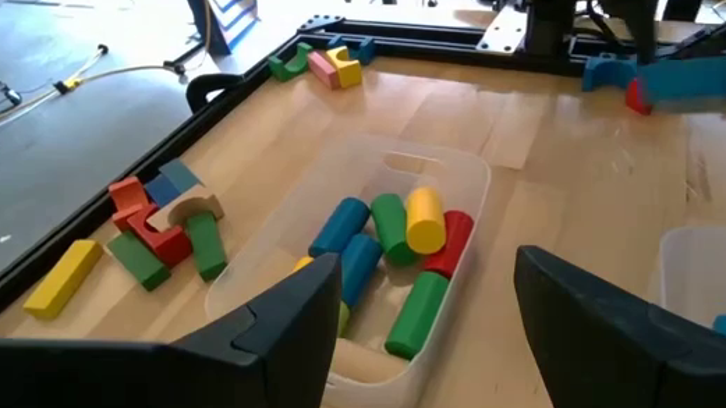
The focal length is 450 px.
At what distance from the camera does the surface at [218, 110] appear?
A) 198 mm
B) 115 mm
C) 591 mm
D) 342 mm
C) 591 mm
Quick one: the surface at [9, 230] or the surface at [17, 4], which is farther out from the camera?
A) the surface at [9, 230]
B) the surface at [17, 4]
B) the surface at [17, 4]
Is the gap between the camera and the surface at [179, 284] smaller than 220 mm?
A) Yes
B) No
B) No
Camera distance of the surface at [145, 160]?
A) 1070 mm
B) 2177 mm
C) 525 mm
D) 4431 mm
C) 525 mm
